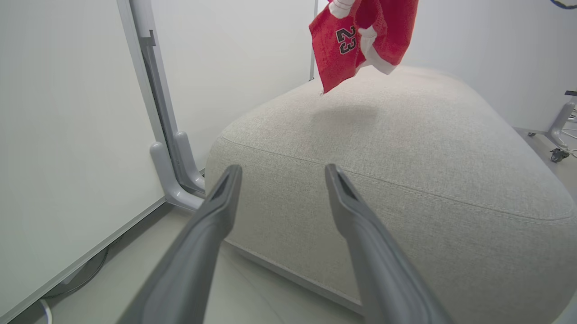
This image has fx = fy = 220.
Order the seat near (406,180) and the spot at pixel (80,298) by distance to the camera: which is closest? The seat near (406,180).
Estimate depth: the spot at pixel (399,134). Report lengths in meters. 0.333 m.
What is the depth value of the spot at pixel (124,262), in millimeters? 537 mm.
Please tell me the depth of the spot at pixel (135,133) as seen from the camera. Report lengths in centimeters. 52.0 cm.
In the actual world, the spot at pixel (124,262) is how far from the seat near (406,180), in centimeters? 66.4 cm.
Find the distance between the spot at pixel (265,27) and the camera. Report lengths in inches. 34.9 in.
